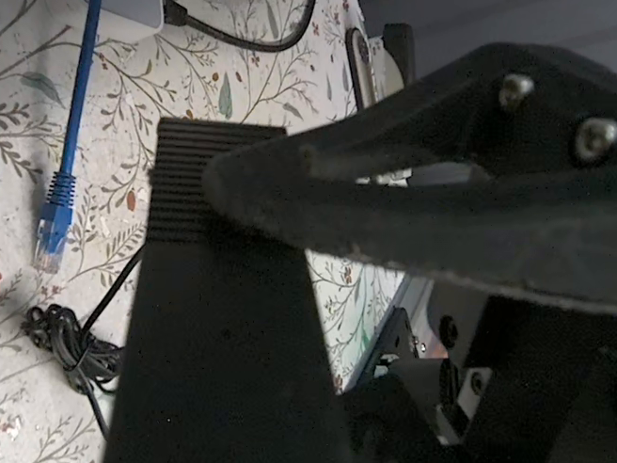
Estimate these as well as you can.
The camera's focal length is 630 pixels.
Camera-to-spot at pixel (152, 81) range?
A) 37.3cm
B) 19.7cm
A
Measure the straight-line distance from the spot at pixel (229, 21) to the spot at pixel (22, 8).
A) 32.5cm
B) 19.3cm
B
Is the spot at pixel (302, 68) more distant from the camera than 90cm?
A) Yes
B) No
B
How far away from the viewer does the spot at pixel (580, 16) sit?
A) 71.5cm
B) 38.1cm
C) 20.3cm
A
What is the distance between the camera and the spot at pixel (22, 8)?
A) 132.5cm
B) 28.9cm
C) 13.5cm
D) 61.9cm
B
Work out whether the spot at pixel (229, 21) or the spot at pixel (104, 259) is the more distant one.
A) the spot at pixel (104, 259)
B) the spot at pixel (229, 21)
B
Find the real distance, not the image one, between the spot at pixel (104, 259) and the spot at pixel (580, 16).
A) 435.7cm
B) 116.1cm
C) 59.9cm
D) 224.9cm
C
